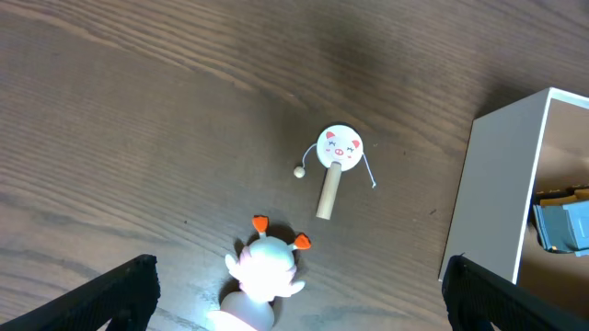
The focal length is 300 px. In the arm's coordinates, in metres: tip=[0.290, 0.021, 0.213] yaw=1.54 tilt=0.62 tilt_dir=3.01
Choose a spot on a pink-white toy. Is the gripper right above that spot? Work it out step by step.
Pink-white toy: pixel (264, 268)
Where the gripper would land: (280, 230)
Error right in the picture: about -0.014 m
Error up in the picture: about -0.030 m
Picture right, in the arm's axes = (cos(yaw), sin(yaw)) = (cos(1.54), sin(1.54)) = (0.031, 1.000)
Picture up, in the arm's axes = (-sin(yaw), cos(yaw)) = (-1.000, 0.031)
Move = error right * picture right + error up * picture up = -0.014 * (0.031, 1.000) + (-0.030) * (-1.000, 0.031) = (0.030, -0.015) m
New position = tip + move = (0.290, 0.021) + (0.030, -0.015) = (0.320, 0.006) m
Length of the move = sqrt(0.030^2 + (-0.015)^2) = 0.034 m
Lined up (within 0.02 m)? 0.034 >= 0.02, so no
